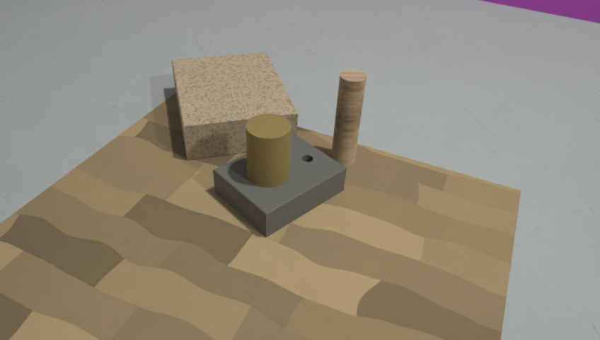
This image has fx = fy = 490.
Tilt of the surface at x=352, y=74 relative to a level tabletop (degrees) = 0
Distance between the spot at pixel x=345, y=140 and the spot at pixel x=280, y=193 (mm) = 75
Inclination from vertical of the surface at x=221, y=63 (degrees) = 90
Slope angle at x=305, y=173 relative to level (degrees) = 0
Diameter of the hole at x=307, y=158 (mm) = 8
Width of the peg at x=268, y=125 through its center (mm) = 29
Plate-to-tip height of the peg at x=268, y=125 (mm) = 40
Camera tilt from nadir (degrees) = 51
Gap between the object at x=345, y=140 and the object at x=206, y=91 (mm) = 31
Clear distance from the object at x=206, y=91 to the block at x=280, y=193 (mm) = 9
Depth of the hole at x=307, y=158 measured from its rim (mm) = 6
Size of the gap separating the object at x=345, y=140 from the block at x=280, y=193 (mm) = 18
